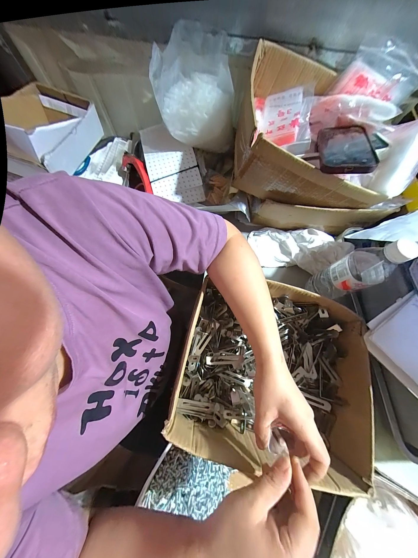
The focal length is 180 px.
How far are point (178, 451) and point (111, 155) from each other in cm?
76.1

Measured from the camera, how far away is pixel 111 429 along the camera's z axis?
0.250 metres

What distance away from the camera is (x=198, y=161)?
1.492ft

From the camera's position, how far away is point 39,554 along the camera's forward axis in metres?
0.176

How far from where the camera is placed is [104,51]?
1.345 ft

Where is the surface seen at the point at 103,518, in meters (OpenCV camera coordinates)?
(-0.140, 0.317, 0.241)

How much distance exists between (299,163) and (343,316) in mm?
290

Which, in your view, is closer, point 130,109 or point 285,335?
point 285,335

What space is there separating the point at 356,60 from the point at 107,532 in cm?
86.1

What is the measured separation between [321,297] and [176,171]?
1.447ft

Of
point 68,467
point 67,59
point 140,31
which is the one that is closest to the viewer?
point 68,467

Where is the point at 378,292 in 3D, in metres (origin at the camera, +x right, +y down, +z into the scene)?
(0.357, 0.028, 0.384)

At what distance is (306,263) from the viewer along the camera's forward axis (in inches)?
18.57

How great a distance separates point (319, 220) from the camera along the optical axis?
0.456 m

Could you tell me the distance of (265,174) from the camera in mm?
358

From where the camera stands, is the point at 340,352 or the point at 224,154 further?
the point at 224,154

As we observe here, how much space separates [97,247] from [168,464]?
40.0 cm

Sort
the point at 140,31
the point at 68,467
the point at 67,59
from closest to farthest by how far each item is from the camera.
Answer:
the point at 68,467 < the point at 140,31 < the point at 67,59

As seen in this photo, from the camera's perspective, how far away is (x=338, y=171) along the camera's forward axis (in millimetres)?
306

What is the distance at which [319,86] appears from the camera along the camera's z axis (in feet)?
1.359

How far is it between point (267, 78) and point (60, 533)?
32.61 inches

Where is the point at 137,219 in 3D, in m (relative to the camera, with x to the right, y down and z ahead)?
(-0.079, -0.066, 0.202)

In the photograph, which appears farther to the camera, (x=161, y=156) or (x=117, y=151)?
(x=117, y=151)
